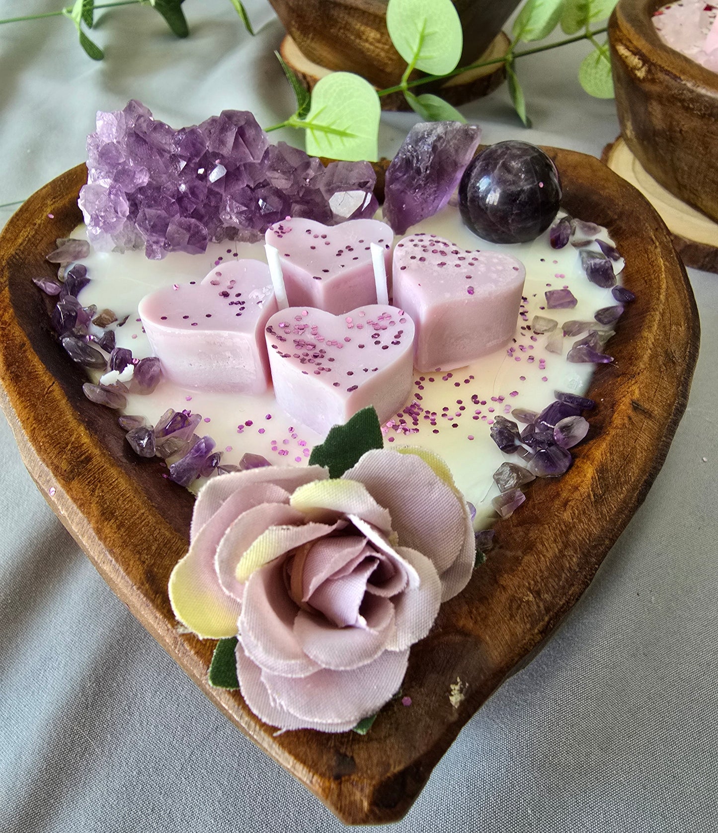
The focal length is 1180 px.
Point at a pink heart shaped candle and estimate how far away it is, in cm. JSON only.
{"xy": [341, 362], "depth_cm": 24.3}
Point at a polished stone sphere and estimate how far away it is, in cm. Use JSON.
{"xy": [510, 192], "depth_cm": 27.5}
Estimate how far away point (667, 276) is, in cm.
26.9
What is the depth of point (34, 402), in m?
0.248
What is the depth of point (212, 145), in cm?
28.1
